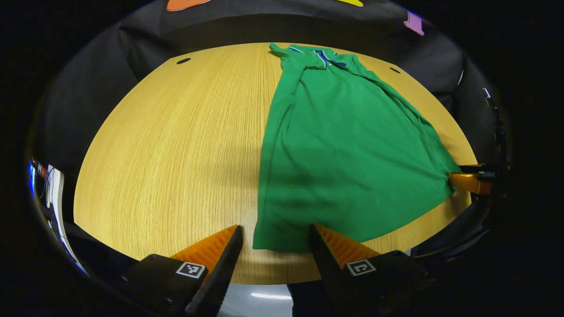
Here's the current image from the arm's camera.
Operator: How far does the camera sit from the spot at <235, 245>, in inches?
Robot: 4.0 in
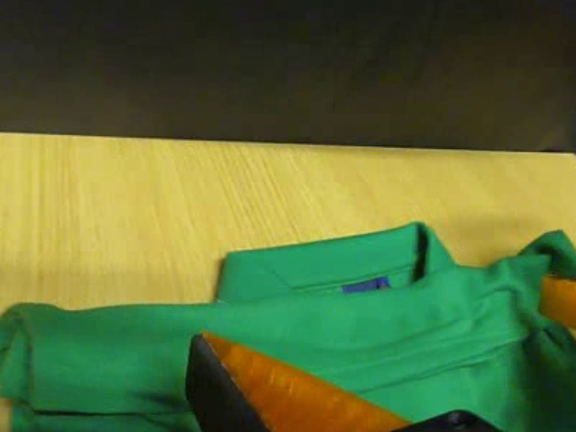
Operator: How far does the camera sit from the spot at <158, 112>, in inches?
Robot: 9.3 in
